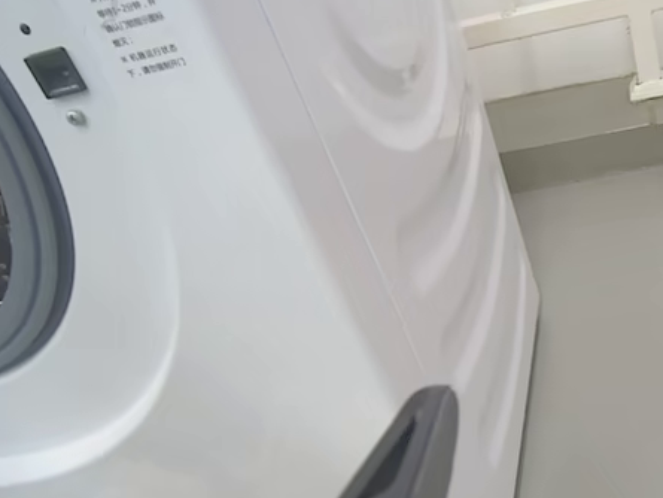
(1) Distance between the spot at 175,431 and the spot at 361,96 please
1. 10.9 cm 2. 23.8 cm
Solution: 2
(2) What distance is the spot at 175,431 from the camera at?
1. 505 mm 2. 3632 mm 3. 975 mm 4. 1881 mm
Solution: 1
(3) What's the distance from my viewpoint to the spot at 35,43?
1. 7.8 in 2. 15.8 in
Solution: 2
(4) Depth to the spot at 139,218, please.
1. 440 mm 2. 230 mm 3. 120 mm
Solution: 1
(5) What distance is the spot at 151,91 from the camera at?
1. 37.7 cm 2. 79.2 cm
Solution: 1
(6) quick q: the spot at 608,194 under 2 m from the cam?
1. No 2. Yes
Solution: 2
